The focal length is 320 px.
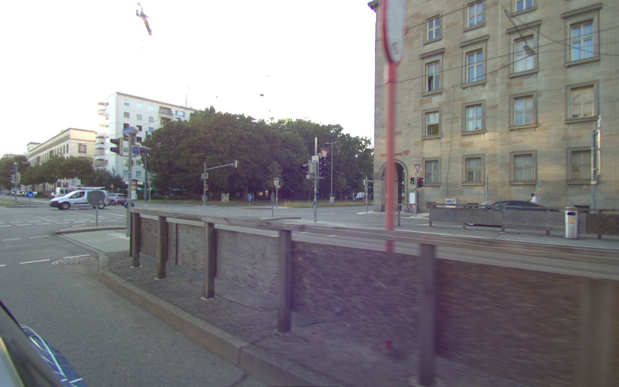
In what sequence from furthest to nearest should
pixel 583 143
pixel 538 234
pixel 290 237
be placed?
pixel 583 143
pixel 538 234
pixel 290 237

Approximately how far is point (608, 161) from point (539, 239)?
50.7ft

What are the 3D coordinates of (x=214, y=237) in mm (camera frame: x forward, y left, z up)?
(11391, 3179, -1557)

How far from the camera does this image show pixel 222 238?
1096cm

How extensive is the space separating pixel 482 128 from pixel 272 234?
21.3 meters

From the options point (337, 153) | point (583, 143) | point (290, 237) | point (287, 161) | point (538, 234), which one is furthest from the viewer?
point (337, 153)

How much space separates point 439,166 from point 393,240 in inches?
745

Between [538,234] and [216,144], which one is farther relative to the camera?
[216,144]

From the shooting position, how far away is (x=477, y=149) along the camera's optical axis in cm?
2576

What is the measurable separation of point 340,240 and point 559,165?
20162 millimetres

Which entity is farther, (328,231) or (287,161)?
(287,161)

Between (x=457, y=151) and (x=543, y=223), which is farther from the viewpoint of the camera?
(x=457, y=151)

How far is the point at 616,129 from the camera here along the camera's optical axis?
66.7 feet

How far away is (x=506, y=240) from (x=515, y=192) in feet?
52.9

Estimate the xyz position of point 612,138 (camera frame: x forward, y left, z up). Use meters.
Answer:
(20.47, -19.57, 3.32)

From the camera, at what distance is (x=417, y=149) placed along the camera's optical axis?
29.1 metres

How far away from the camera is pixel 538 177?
23052 mm

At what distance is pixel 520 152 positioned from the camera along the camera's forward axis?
23733 millimetres

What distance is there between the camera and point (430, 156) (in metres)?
28.3

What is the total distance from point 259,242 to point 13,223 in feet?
42.9

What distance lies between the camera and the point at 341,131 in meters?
76.6

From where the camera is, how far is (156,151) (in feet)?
169

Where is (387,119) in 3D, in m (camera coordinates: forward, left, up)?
(2.64, -0.68, 0.58)
